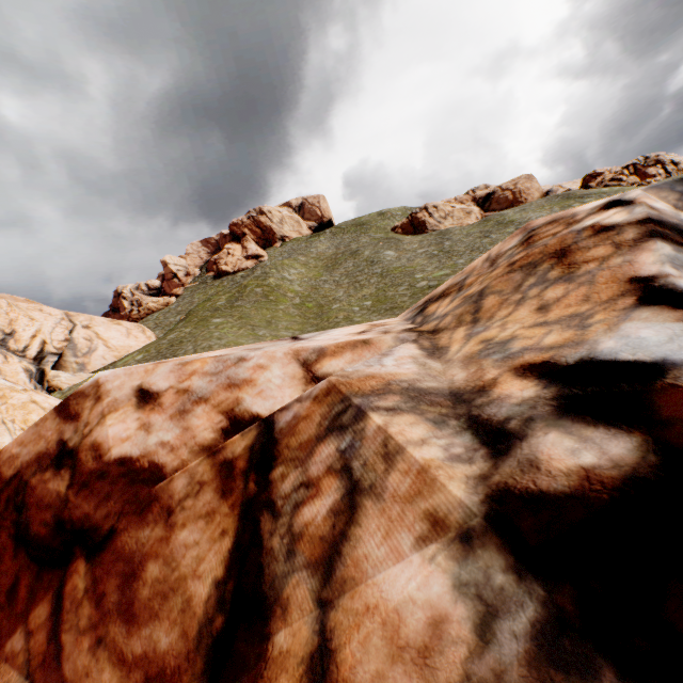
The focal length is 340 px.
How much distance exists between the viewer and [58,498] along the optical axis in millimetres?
4035

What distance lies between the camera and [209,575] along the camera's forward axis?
2.94 meters

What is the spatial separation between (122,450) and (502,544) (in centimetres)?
408

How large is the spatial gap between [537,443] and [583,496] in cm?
41

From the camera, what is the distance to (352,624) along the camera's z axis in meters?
2.03

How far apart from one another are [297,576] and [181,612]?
4.22 ft

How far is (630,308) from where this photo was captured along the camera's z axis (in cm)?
271

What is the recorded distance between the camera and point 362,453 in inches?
105

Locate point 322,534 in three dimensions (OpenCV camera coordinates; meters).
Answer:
(-0.14, 1.43, 2.53)

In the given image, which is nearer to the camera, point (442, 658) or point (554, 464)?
point (442, 658)

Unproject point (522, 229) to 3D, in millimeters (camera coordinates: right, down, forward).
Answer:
(2994, -1846, 5652)

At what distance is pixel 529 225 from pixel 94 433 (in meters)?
6.98

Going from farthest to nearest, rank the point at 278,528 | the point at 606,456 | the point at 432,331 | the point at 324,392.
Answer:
the point at 432,331 > the point at 324,392 > the point at 278,528 > the point at 606,456

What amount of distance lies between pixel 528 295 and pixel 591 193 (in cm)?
5186

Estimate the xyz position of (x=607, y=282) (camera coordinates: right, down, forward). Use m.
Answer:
(2.42, -0.54, 3.11)

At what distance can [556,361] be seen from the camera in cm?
270

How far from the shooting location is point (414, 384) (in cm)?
325

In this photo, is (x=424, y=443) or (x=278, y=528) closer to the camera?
(x=424, y=443)

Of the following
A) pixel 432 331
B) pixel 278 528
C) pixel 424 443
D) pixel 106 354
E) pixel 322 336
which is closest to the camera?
pixel 424 443

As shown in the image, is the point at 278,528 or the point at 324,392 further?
the point at 324,392

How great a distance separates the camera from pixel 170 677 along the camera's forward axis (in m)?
2.68

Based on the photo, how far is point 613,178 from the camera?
44688 millimetres

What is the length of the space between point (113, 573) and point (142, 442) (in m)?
1.30
